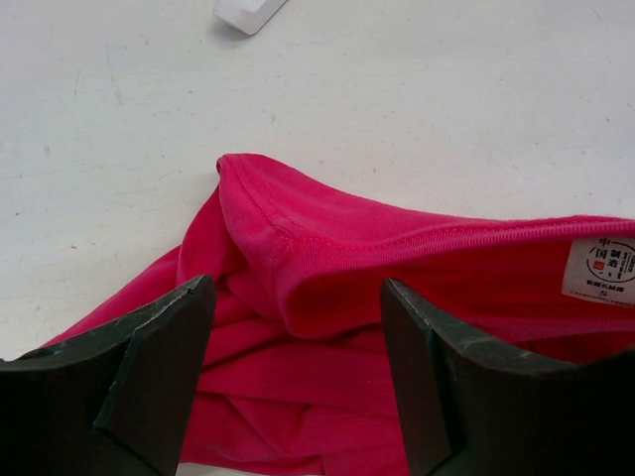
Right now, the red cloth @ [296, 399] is 9.2 centimeters from the gripper tips.
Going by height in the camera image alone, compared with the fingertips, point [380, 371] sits lower.
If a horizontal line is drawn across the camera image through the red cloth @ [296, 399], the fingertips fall above it.
